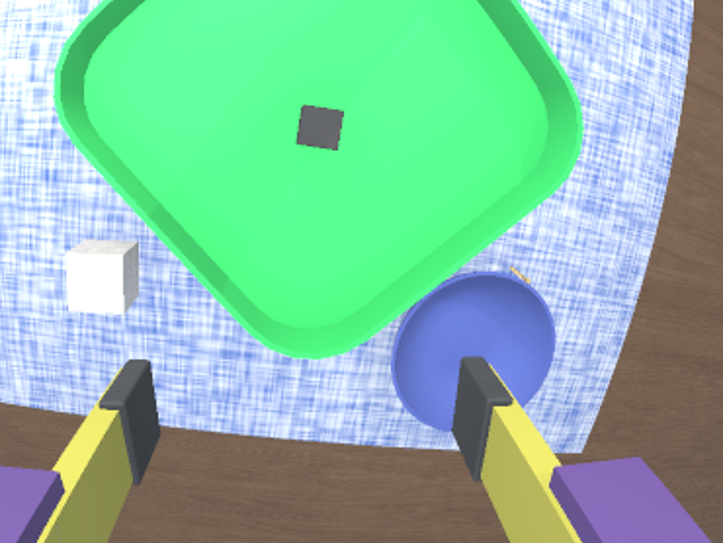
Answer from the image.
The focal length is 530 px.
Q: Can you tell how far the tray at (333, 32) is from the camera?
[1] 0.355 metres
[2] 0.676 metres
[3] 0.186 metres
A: [1]
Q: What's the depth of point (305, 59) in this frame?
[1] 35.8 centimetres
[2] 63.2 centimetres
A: [1]
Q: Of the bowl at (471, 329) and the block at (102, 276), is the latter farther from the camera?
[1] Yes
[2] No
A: [2]
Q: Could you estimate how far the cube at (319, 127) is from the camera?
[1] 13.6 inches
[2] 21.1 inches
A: [1]
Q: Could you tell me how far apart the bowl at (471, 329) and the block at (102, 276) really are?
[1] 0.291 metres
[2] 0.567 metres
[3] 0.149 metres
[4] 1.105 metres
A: [1]
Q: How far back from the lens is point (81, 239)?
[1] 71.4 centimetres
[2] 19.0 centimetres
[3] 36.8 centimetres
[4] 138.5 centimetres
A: [3]
